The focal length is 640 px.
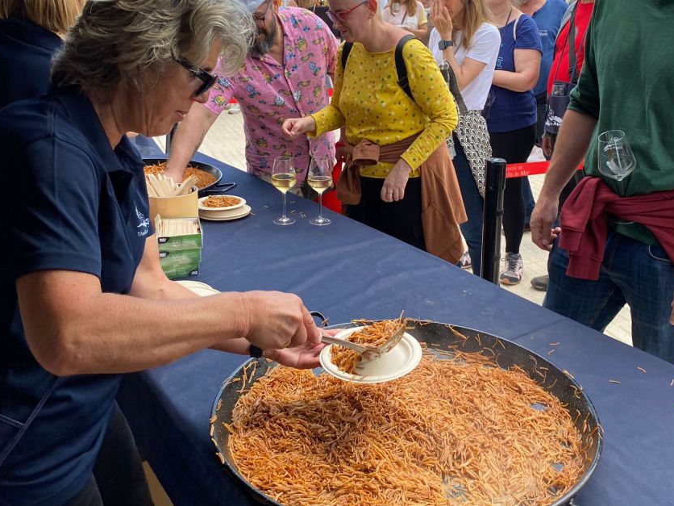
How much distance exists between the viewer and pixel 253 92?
3.09 m

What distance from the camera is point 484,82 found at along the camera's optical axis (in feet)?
13.1

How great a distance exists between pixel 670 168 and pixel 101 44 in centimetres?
149

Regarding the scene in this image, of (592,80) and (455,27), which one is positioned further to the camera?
(455,27)

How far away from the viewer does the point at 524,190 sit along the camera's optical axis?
5.08 m

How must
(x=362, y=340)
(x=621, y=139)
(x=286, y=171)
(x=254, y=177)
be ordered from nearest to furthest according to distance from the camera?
(x=362, y=340) → (x=621, y=139) → (x=286, y=171) → (x=254, y=177)

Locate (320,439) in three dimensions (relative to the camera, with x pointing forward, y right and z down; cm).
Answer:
(126, -3, 37)

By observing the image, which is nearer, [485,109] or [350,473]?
[350,473]

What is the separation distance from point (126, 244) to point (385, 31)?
6.09 feet

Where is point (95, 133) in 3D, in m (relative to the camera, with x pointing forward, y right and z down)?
(1.14, -0.42, -0.21)

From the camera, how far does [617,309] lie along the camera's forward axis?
81.2 inches

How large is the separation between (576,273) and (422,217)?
101 cm

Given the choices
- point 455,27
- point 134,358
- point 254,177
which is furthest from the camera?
point 455,27

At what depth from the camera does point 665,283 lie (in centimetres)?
181

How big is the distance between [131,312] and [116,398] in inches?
35.2

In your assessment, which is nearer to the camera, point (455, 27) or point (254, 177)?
point (254, 177)

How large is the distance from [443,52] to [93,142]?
3289 mm

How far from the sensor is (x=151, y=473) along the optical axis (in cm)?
207

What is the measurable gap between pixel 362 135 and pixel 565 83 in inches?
56.3

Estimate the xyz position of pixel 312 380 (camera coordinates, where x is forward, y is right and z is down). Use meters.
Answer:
(1.47, -0.06, 0.29)

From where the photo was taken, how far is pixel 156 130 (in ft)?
4.12

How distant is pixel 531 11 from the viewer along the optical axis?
477 centimetres

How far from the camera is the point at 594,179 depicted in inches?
75.6
